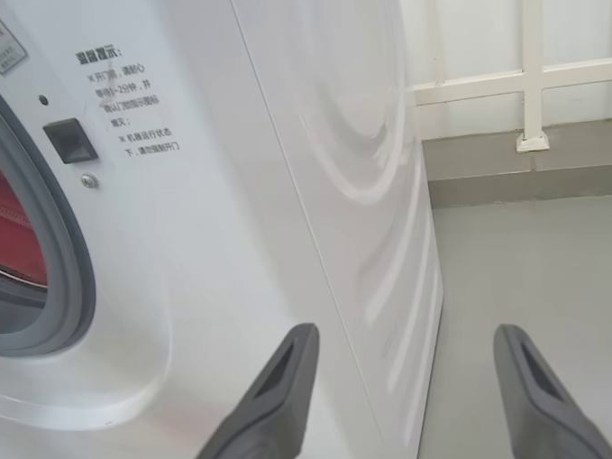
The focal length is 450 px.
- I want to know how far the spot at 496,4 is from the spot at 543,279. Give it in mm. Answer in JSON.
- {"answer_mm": 649}
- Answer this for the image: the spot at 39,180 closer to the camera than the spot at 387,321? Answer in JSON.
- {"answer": true}
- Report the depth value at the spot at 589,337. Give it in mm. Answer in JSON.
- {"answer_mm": 597}
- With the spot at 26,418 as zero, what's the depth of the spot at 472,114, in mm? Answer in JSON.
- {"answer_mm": 703}
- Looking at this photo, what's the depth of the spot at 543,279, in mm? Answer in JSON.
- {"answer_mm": 746}
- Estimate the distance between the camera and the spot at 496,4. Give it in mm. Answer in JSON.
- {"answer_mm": 1014}
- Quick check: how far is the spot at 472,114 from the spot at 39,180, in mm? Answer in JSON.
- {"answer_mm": 1087}
